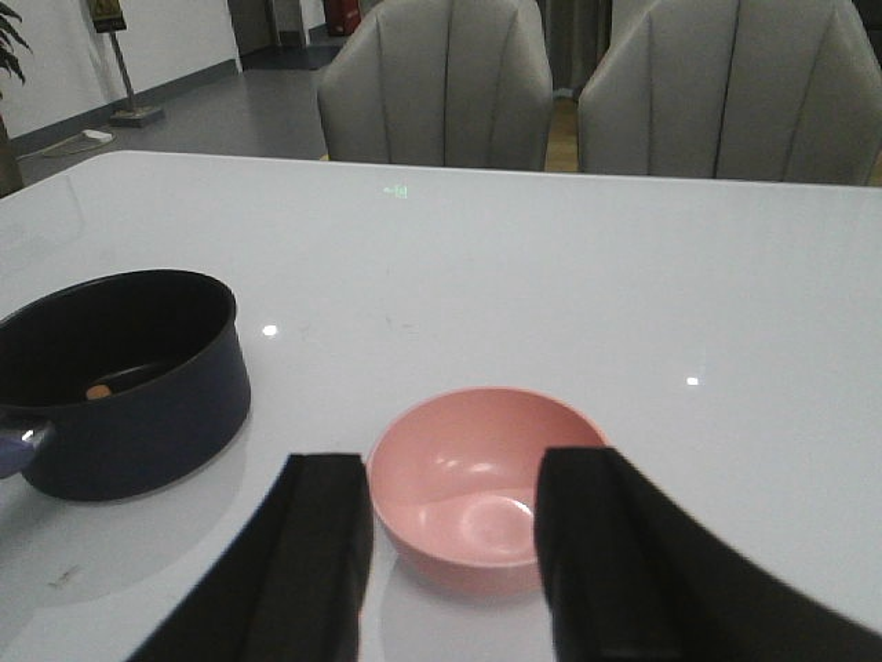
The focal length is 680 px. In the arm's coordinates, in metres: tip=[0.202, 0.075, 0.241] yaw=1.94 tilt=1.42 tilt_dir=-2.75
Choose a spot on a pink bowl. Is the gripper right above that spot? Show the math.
Pink bowl: pixel (455, 465)
Going straight down, the gripper lands: below the picture
Offset right in the picture: about -0.017 m
Offset up in the picture: about 0.234 m
Picture right, in the arm's axes = (cos(yaw), sin(yaw)) = (cos(1.94), sin(1.94)) = (-0.361, 0.933)
Picture up, in the arm's axes = (-sin(yaw), cos(yaw)) = (-0.933, -0.361)
Move = offset right * picture right + offset up * picture up = -0.017 * (-0.361, 0.933) + 0.234 * (-0.933, -0.361) = (-0.212, -0.100) m
Goal = tip + move = (0.202, 0.075) + (-0.212, -0.100) = (-0.010, -0.025) m
Distance to move = sqrt((-0.212)^2 + (-0.100)^2) = 0.234 m
Lined up (within 0.02 m)? 0.234 >= 0.02, so no
